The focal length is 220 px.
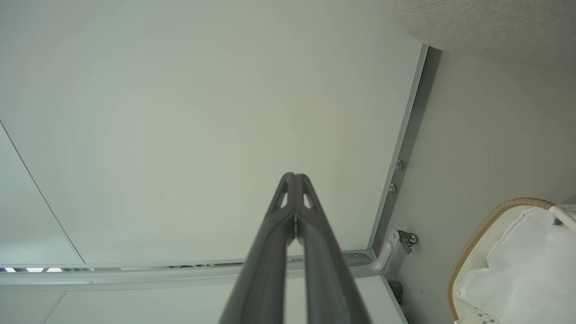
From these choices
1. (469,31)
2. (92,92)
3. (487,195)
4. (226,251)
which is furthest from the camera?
(226,251)

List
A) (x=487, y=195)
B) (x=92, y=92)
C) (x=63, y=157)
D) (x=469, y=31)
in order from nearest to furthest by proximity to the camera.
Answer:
1. (x=469, y=31)
2. (x=487, y=195)
3. (x=92, y=92)
4. (x=63, y=157)

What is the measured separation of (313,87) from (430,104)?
1.217 ft

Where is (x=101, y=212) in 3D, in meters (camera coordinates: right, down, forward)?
(-0.640, 0.178, 0.735)

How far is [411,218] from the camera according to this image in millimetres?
766

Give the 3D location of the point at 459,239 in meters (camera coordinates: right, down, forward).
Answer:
(0.452, 0.205, 0.564)

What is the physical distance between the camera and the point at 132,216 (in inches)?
29.86

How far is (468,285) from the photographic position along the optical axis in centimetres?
39.6

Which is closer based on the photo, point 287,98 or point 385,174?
point 287,98

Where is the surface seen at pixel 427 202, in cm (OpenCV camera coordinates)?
(44.1, 13.2, 68.8)

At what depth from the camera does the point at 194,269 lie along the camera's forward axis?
0.816 meters

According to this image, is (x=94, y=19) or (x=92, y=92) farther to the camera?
(x=92, y=92)

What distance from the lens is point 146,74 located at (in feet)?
1.826

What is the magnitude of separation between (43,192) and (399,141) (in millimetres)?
1164

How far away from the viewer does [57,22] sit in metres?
0.482

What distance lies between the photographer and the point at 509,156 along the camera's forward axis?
0.436m

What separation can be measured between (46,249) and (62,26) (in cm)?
79.9

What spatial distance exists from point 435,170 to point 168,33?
820 millimetres

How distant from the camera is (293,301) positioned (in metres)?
0.722

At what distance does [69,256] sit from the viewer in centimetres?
78.9

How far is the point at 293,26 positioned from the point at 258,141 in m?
0.324

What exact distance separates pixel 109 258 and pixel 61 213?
248 mm

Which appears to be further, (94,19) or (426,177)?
(426,177)
